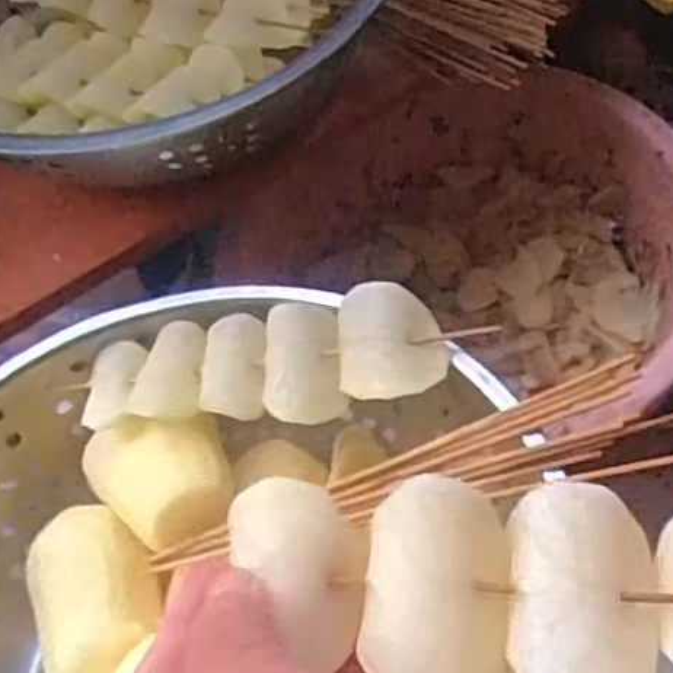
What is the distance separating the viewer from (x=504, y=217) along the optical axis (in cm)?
80.6

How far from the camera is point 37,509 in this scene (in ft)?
1.68

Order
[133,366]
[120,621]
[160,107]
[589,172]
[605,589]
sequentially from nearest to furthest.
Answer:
[605,589] < [120,621] < [133,366] < [160,107] < [589,172]

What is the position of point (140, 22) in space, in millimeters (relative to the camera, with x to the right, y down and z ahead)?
(-133, -215, 598)

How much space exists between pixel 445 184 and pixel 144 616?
1.736 ft

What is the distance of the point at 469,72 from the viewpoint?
0.61 m

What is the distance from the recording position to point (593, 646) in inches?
11.18

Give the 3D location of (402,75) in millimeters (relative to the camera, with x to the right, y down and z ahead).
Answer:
(48, -192, 622)

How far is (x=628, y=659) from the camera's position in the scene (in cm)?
28.4

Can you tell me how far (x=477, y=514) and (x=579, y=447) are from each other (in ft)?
0.39

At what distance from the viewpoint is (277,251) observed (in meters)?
0.81

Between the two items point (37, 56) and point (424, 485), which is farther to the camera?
point (37, 56)

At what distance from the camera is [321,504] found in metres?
0.31

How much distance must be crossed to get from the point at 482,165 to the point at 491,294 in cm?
15.0

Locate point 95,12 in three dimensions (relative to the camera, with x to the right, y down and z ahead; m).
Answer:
(-0.162, -0.221, 0.597)

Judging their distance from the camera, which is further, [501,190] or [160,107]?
[501,190]

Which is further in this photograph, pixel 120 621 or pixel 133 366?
pixel 133 366

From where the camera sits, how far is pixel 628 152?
718 mm

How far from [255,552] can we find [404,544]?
50 millimetres

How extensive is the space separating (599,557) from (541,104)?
0.56m

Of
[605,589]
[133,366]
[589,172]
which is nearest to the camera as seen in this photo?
[605,589]

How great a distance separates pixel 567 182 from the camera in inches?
31.53

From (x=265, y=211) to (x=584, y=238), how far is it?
295mm
